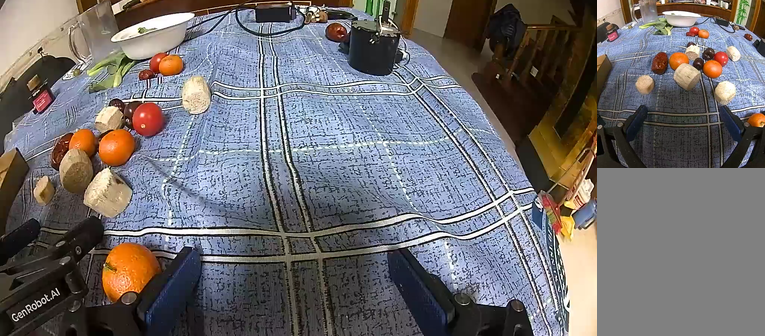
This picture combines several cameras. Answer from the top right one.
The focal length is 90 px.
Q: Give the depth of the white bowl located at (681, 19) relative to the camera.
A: Approximately 23.6 cm.
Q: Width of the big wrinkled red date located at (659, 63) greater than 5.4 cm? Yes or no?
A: no
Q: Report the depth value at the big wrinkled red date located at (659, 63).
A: 13.3 cm, roughly.
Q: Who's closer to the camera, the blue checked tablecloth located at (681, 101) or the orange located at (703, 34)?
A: The blue checked tablecloth, by the look of it.
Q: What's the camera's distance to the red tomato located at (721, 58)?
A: About 14.4 cm.
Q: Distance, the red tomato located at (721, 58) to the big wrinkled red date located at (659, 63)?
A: Roughly 11.0 cm.
